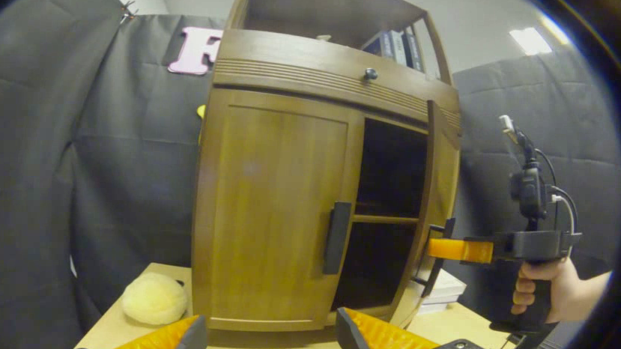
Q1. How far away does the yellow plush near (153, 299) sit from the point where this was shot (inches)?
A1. 16.8 in or so.

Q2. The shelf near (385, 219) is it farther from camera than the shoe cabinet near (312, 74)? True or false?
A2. true

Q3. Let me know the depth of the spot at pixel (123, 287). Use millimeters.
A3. Around 680 mm.

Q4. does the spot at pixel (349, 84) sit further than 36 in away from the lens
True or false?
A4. false

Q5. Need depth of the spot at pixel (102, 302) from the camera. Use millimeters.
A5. The camera is 611 mm from the spot at pixel (102, 302).

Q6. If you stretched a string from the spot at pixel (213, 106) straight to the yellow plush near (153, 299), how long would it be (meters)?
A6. It's about 0.542 m.

